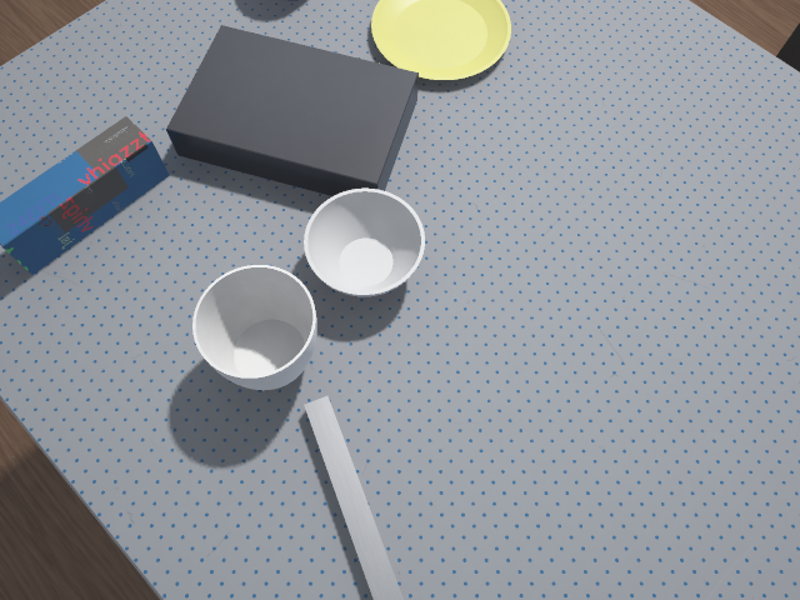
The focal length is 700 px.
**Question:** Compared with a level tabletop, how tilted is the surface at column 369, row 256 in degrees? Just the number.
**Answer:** 0

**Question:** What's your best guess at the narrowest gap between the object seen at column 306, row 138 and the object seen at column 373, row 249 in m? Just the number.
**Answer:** 0.007

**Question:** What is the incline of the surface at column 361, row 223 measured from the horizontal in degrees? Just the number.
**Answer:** 54

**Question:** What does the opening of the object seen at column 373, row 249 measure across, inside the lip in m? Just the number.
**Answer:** 0.087

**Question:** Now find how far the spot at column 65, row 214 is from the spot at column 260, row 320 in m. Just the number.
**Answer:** 0.174

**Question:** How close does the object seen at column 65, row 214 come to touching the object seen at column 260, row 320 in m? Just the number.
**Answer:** 0.147

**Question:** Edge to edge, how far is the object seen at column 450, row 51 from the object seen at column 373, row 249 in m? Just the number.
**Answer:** 0.147

